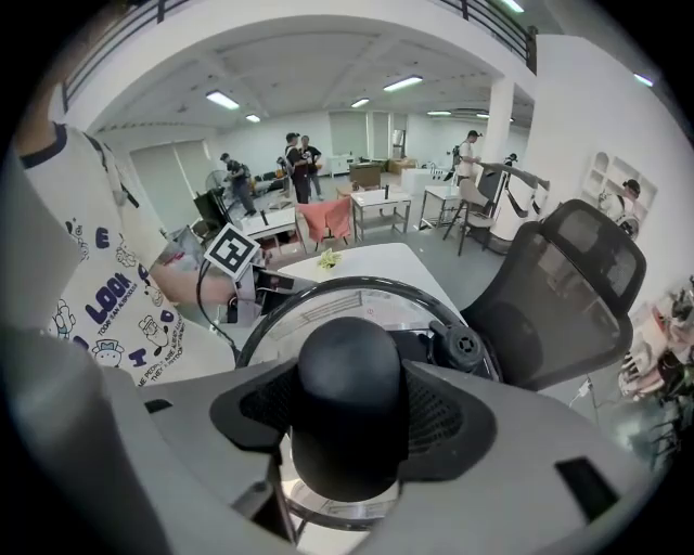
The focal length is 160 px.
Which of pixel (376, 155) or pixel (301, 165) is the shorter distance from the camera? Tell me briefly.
Pretty sure it's pixel (301, 165).
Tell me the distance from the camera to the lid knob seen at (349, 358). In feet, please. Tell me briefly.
Its depth is about 0.3 ft.
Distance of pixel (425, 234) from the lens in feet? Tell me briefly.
Pixel (425, 234) sits about 7.2 ft away.
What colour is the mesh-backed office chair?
Black
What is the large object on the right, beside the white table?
A mesh-backed office chair
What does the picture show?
A fisheye view from a gripper shows a glass lid on a white table in a large workshop-like room, with a person in a printed white shirt close by on the left and several people in the background.
